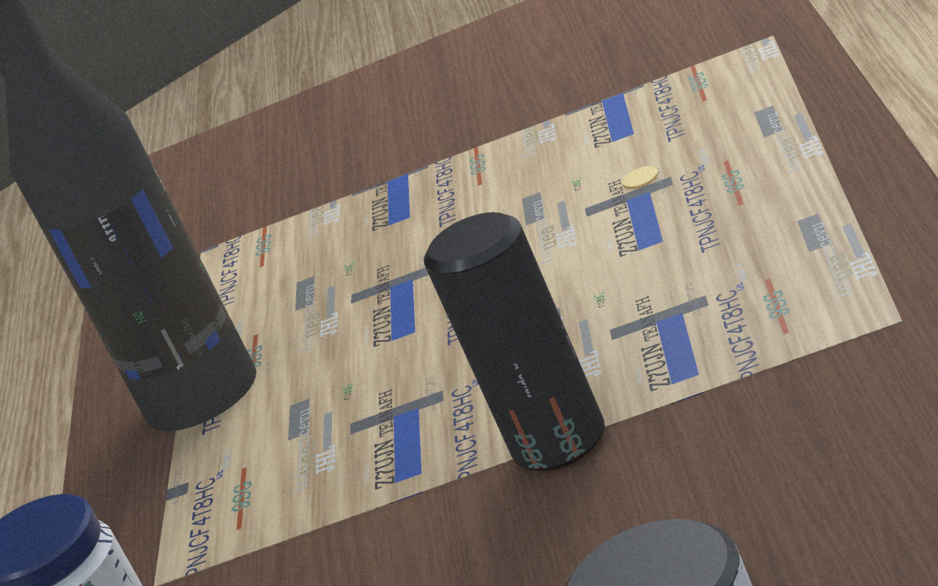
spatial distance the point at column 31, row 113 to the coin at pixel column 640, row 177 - 39 centimeters.
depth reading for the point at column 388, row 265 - 145 centimeters.
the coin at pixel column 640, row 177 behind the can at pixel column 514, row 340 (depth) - 29 centimeters.
